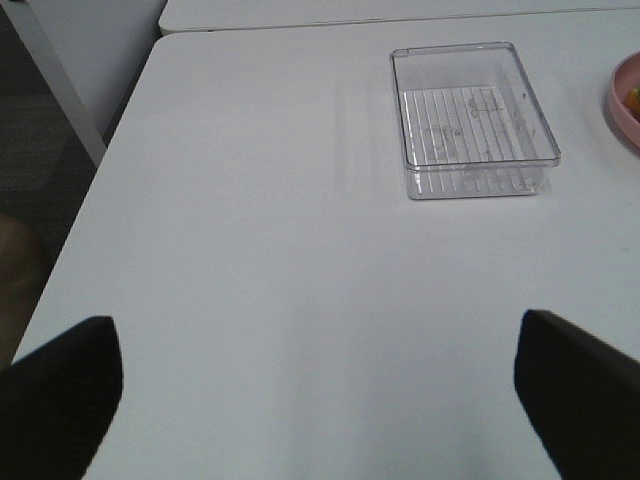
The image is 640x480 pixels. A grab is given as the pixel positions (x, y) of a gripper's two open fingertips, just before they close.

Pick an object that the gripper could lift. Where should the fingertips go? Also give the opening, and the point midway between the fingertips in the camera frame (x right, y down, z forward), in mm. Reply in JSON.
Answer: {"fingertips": [[499, 119], [547, 115]], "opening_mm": 48, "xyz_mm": [210, -103, 509]}

